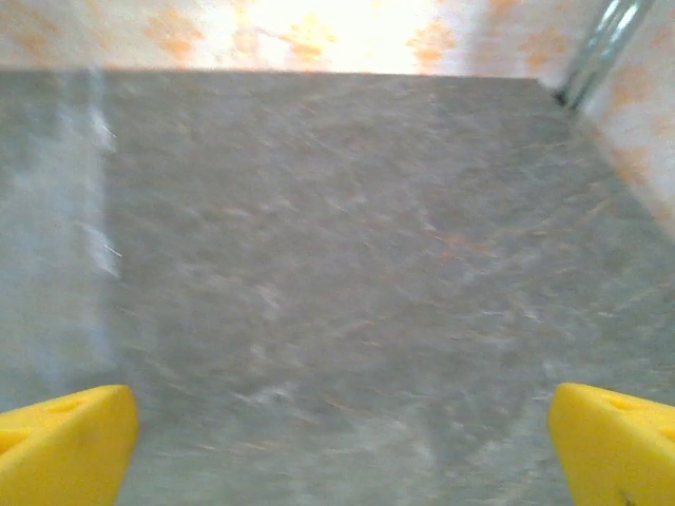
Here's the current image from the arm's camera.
What's the as-the-crow-flies distance from pixel <75, 28> to pixel <606, 309>?
Options: 22 inches | 98 inches | 46 inches | 11 inches
-> 22 inches
Find the distance between pixel <367, 488> and pixel <273, 83>.
Options: 67 inches | 33 inches | 16 inches | 138 inches
-> 16 inches
Is pixel <75, 28> more distant from the camera than 30 inches?
Options: Yes | No
-> No
What depth does the camera see pixel <127, 331> at?
Options: 10 inches | 16 inches
-> 10 inches
what is distance of pixel <150, 193> to the camera
Options: 9 inches | 13 inches
-> 13 inches
Is it pixel <273, 83> or pixel <606, 309> that's farther from the camera?
Options: pixel <606, 309> | pixel <273, 83>
-> pixel <273, 83>
Please report the distance between the lens and pixel <367, 488>.
Options: 9 inches | 12 inches | 18 inches
-> 9 inches
What's the depth to pixel <308, 266>?
Options: 19 inches | 12 inches | 5 inches | 8 inches
-> 12 inches
